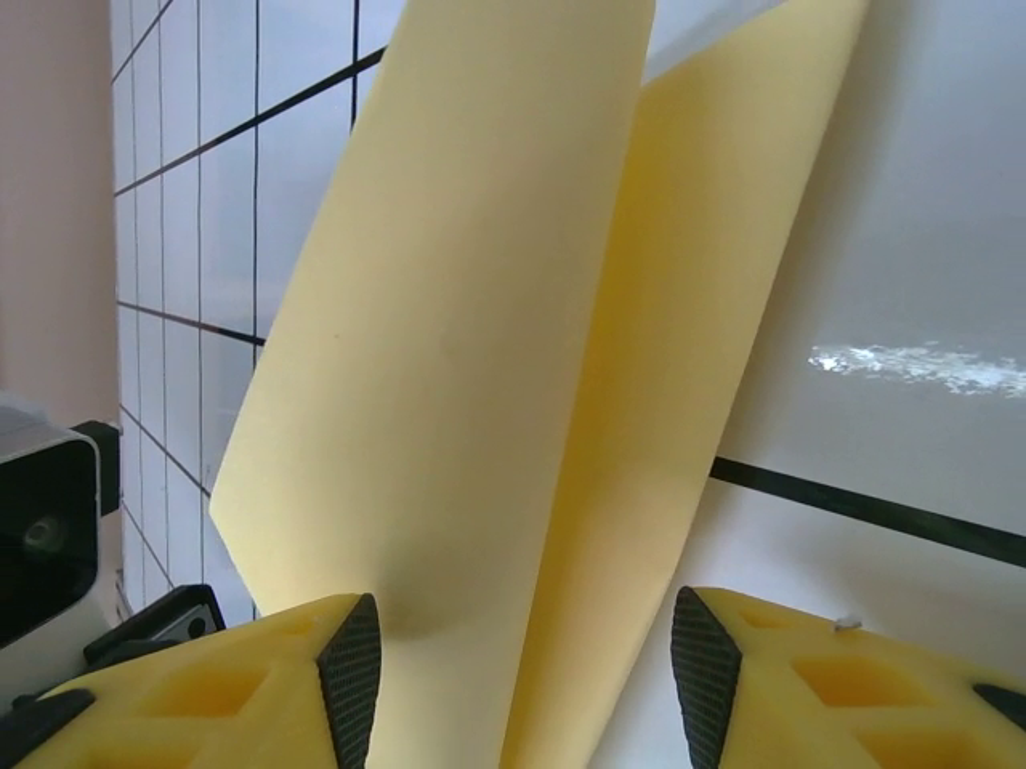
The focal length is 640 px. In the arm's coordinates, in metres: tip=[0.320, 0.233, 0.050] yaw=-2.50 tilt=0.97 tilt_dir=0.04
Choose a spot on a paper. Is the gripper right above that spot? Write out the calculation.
Paper: pixel (481, 353)
Going straight down, the gripper lands at: (668, 581)
Gap right in the picture ≈ -0.007 m
Gap up in the picture ≈ 0.040 m
Picture right, in the arm's axes = (cos(yaw), sin(yaw)) = (cos(-2.50), sin(-2.50)) = (-0.801, -0.598)
Picture up, in the arm's axes = (-sin(yaw), cos(yaw)) = (0.598, -0.801)
Move = gap right × picture right + gap up × picture up = -0.007 × (-0.801, -0.598) + 0.040 × (0.598, -0.801) = (0.030, -0.028) m
New position = tip + move = (0.320, 0.233) + (0.030, -0.028) = (0.350, 0.205) m
Length of the move = √(0.030² + (-0.028)²) = 0.041 m
Lined up (within 0.02 m)? 0.041 ≥ 0.02, so no
